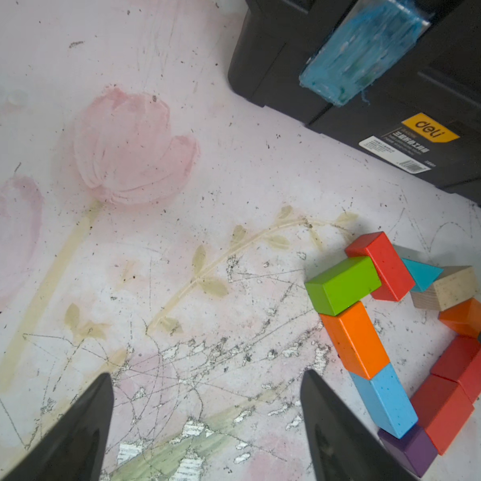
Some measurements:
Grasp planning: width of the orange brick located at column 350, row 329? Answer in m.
0.039
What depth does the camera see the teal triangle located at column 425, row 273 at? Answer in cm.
27.3
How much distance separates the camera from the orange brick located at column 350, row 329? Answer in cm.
24.5
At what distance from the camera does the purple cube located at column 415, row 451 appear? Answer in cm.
24.2
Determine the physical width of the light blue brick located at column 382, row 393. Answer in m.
0.038
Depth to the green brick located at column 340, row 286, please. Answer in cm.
24.8
